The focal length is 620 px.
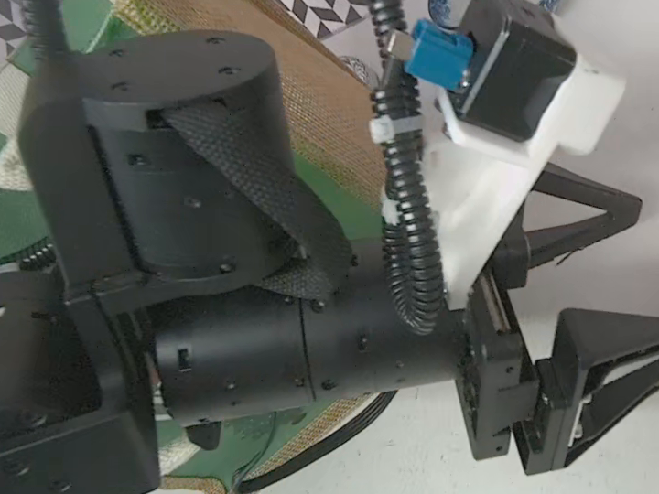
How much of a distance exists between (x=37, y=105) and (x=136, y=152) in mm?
24

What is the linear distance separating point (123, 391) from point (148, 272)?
3.3 cm

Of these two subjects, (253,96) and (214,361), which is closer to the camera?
(253,96)

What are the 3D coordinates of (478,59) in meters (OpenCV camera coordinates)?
(0.043, -0.050, 0.168)

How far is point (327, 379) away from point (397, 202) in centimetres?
7.5

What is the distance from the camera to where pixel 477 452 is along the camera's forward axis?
0.23 metres

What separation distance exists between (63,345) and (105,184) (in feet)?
0.18

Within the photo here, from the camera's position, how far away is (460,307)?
21.2 cm

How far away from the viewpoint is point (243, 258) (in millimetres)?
190

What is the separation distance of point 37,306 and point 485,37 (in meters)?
0.16

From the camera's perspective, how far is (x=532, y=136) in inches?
7.02

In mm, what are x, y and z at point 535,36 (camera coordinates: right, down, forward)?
(59, -55, 162)

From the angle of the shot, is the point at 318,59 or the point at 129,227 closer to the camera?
the point at 129,227

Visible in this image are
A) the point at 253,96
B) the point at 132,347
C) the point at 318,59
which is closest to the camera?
the point at 253,96

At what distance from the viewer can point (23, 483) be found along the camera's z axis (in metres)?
0.18

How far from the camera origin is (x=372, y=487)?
0.36 m

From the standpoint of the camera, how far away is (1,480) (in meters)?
0.18

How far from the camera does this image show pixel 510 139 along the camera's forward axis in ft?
0.59

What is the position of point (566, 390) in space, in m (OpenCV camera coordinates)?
(0.085, 0.048, 0.205)

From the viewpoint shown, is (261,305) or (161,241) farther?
(261,305)

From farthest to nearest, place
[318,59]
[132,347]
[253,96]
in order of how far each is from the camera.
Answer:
[318,59], [132,347], [253,96]

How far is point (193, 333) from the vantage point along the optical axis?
21.4cm

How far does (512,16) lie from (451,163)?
0.145ft
